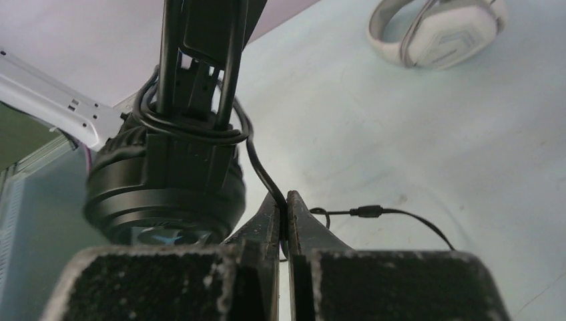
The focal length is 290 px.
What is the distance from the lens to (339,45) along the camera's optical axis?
1.893ft

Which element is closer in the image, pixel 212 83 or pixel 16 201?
pixel 212 83

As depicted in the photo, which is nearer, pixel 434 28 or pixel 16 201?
pixel 434 28

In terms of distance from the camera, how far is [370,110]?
0.48 meters

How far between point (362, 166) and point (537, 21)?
0.36 m

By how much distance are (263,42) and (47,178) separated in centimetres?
64.2

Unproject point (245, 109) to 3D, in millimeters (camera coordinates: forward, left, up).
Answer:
(586, 82, 105)

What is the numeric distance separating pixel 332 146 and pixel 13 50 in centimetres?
68.2

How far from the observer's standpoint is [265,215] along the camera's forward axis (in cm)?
10.5

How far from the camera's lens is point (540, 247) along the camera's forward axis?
0.32 meters

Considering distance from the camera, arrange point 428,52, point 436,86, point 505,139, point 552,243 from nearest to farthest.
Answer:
1. point 552,243
2. point 505,139
3. point 428,52
4. point 436,86

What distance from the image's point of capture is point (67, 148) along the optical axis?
755mm

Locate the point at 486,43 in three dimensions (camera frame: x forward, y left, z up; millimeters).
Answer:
(405, -287, 168)

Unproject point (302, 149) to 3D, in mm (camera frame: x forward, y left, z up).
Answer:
(492, -28, 20)

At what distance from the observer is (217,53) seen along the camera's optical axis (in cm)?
13.0

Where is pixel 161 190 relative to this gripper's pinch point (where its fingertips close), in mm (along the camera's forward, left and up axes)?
(0, 64, 2)

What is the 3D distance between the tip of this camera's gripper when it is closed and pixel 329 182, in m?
0.30

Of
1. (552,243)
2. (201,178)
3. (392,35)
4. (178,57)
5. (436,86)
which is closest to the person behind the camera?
(178,57)

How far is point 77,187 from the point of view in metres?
0.66

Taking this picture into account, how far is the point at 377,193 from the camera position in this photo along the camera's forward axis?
0.41 meters

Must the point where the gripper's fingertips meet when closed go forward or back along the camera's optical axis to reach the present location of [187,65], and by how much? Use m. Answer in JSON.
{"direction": "back", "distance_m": 0.020}

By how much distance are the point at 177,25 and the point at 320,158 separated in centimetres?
37.0

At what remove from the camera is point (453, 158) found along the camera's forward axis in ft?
1.30

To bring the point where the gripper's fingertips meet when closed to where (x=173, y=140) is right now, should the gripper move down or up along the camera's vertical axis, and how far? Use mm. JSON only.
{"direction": "up", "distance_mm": 27}

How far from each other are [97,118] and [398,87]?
47.3 centimetres

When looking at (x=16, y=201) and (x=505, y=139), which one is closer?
(x=505, y=139)

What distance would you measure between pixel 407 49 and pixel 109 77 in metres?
0.68
